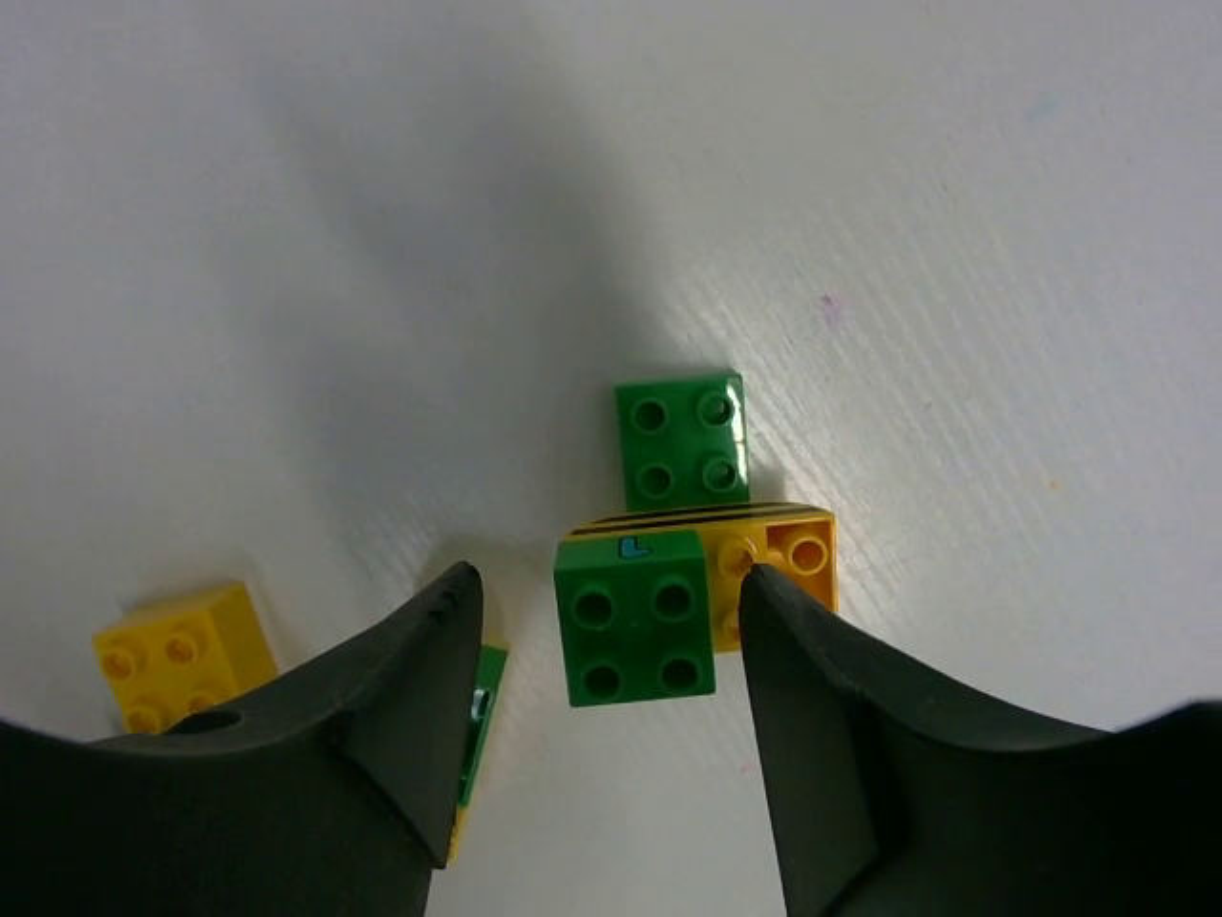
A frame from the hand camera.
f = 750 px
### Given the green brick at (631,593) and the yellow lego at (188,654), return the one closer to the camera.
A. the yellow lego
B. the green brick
B

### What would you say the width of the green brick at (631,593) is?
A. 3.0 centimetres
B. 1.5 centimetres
A

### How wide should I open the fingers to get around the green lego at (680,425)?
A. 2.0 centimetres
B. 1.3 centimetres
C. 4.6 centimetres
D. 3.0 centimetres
D

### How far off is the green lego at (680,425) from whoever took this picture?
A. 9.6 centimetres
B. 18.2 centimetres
B

